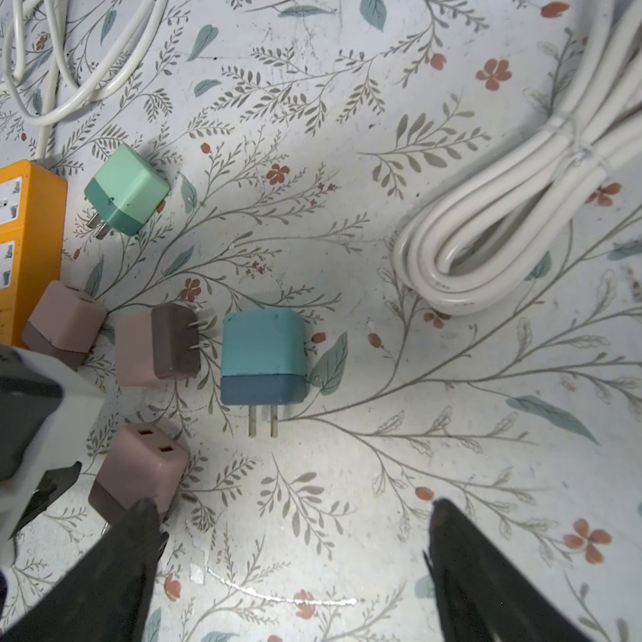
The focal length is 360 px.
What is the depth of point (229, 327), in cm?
19.6
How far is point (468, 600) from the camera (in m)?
0.078
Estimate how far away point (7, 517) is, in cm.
11.2
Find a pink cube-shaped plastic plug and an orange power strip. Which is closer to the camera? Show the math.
Pink cube-shaped plastic plug: pixel (147, 460), depth ≈ 20.2 cm
Orange power strip: pixel (22, 237), depth ≈ 26.8 cm
Comparison: 20.2 < 26.8
Closer to the camera: pink cube-shaped plastic plug
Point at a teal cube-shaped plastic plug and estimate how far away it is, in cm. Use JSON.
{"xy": [125, 190], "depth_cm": 24.2}
